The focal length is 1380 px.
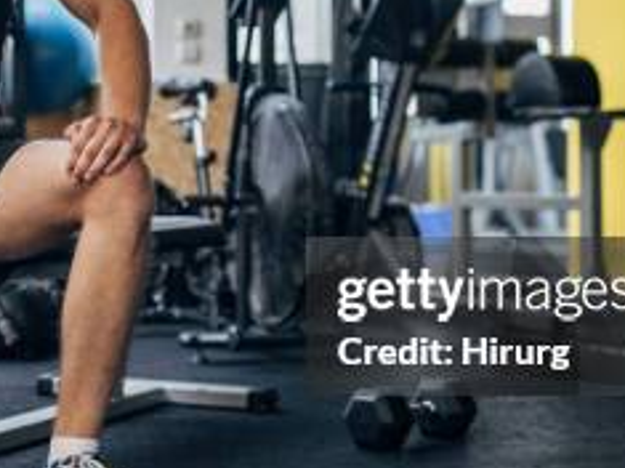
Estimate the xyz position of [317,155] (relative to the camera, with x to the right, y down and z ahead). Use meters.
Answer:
(0.01, -0.19, 3.36)

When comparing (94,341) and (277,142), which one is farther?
(277,142)

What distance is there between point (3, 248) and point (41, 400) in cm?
108

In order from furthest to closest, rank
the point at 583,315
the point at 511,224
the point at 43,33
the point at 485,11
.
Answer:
the point at 485,11 > the point at 511,224 > the point at 43,33 > the point at 583,315

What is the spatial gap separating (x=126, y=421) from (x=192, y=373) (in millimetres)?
697

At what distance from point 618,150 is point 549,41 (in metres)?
7.00

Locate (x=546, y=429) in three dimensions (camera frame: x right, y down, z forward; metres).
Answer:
(0.42, 0.35, 2.58)

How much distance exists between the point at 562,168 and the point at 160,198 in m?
4.56

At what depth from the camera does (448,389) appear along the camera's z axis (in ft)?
7.85

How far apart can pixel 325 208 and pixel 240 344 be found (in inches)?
22.7

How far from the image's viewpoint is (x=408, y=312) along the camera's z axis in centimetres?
346

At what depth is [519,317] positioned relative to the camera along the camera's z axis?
139 inches

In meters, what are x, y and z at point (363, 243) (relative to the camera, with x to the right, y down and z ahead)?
(0.13, 0.02, 3.54)

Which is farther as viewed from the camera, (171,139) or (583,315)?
(171,139)

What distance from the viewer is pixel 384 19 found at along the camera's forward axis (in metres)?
3.70

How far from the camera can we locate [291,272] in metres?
3.48

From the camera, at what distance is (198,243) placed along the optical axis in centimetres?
254

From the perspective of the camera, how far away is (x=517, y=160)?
9144 millimetres

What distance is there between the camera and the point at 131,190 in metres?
1.81

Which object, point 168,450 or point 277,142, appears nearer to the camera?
point 168,450

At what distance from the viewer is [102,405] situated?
1802 mm

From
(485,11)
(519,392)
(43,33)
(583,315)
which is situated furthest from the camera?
(485,11)

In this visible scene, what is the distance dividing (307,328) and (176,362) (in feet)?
1.32
